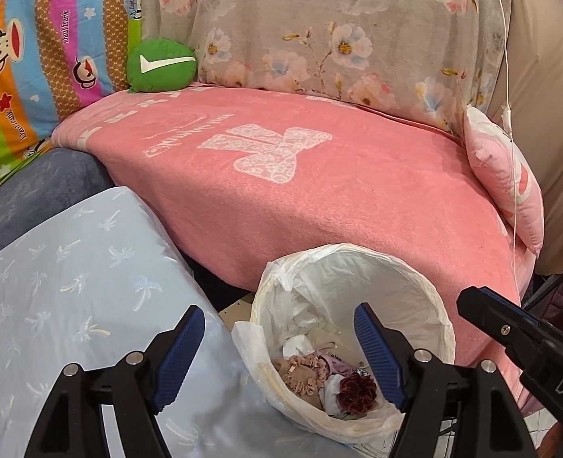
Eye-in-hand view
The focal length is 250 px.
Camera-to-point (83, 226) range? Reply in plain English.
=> Approximately 13 inches.
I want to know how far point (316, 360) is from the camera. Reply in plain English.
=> 14 inches, roughly.
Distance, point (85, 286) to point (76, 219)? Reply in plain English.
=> Roughly 7 inches.
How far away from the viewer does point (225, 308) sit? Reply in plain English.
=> It's 20 inches away.
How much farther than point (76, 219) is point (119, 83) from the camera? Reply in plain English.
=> Around 19 inches deeper.
